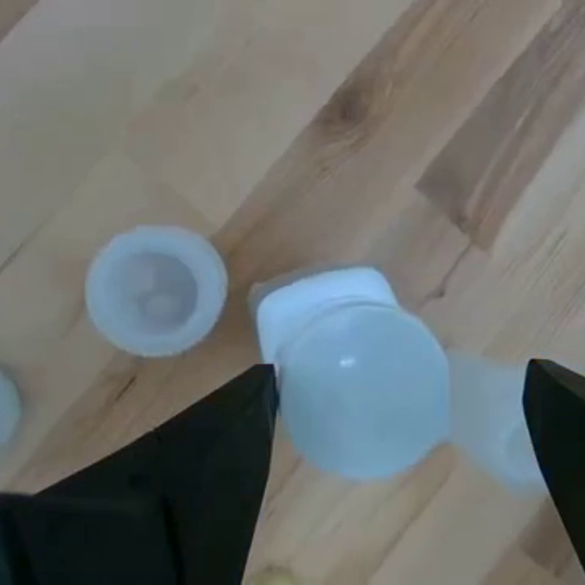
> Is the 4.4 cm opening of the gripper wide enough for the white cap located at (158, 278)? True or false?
True
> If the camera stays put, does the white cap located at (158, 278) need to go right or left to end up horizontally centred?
Right
